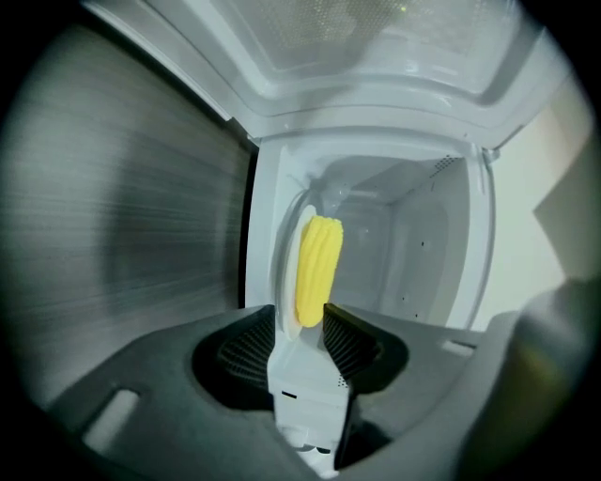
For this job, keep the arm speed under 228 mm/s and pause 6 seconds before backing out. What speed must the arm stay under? The arm must stay under 228 mm/s.
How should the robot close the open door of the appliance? Move the arm fully clear first, then push the door shut gently.
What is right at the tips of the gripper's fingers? A yellow, corn-like object
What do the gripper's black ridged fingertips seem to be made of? They seem to be made of rubber or a soft plastic.
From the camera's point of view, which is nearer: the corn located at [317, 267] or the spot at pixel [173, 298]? The spot at pixel [173, 298].
